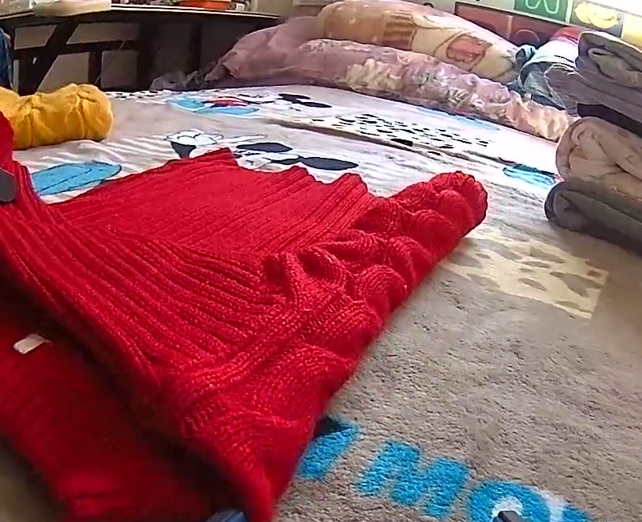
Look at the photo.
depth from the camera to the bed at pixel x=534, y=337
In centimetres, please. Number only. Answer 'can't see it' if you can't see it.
29.7

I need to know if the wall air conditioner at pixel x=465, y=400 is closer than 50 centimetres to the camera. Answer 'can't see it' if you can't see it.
can't see it

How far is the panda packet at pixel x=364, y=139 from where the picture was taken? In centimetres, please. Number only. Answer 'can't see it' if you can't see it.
can't see it

